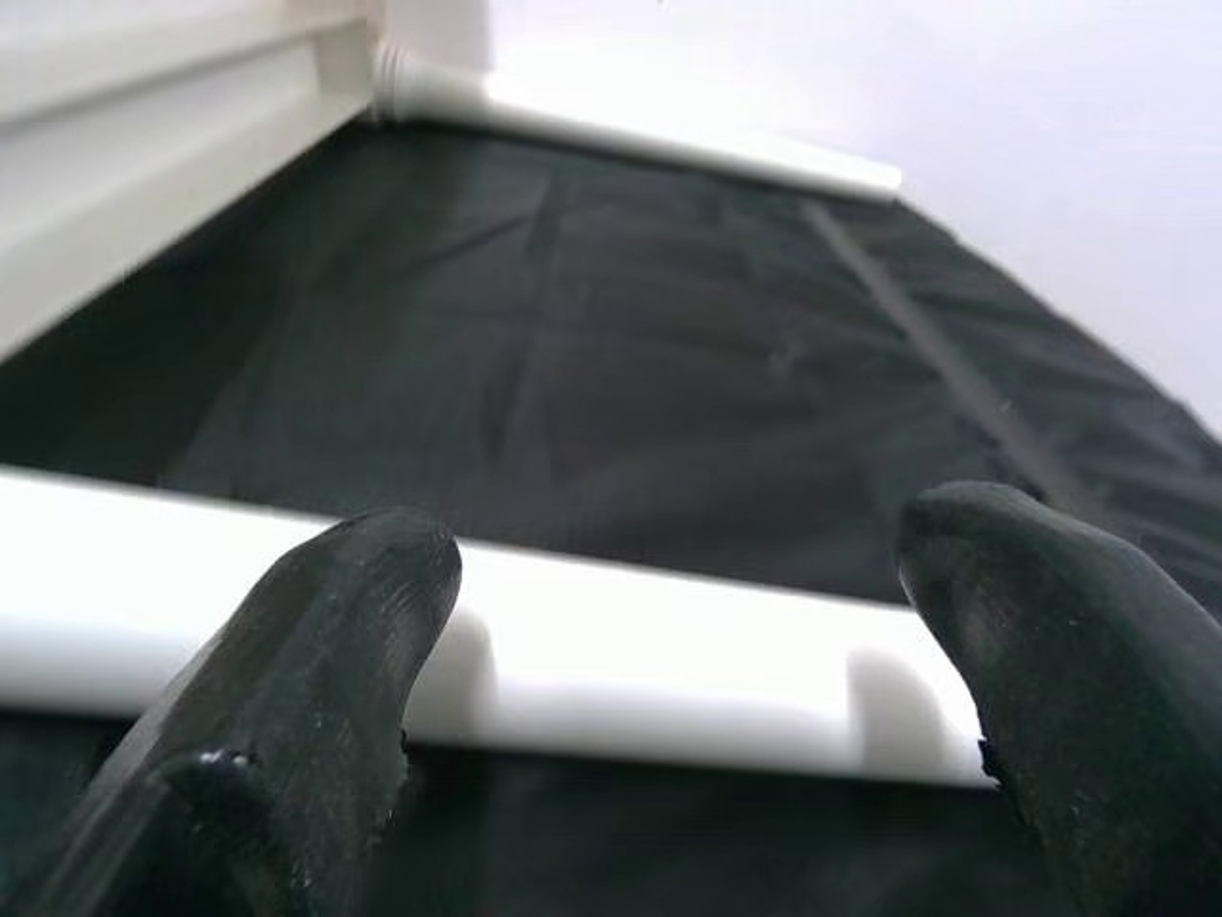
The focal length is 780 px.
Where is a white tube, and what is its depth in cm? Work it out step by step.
Pixel: (413, 86)
Opposite edges: (375, 78), (897, 185)
Size in pixels = √((897 - 375)² + (185 - 78)²) = 533 px
Physical size ≈ 35.6 cm
Distance = focal length × physical size / size in pixels = 780 × 35.6 / 533 = 52.1 cm
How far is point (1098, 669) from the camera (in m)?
0.066
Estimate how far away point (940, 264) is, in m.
0.436
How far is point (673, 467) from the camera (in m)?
0.214
